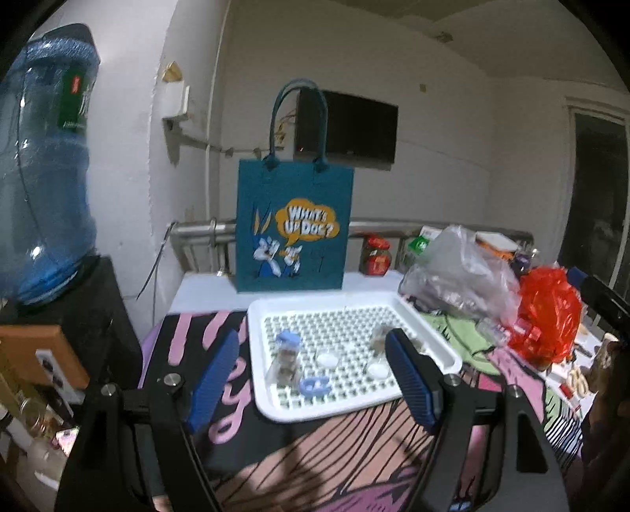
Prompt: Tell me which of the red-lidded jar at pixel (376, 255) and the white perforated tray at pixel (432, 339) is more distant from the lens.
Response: red-lidded jar

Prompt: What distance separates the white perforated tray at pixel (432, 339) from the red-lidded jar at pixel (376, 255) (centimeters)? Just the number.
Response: 31.3

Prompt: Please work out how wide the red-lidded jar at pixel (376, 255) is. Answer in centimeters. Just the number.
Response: 8.6

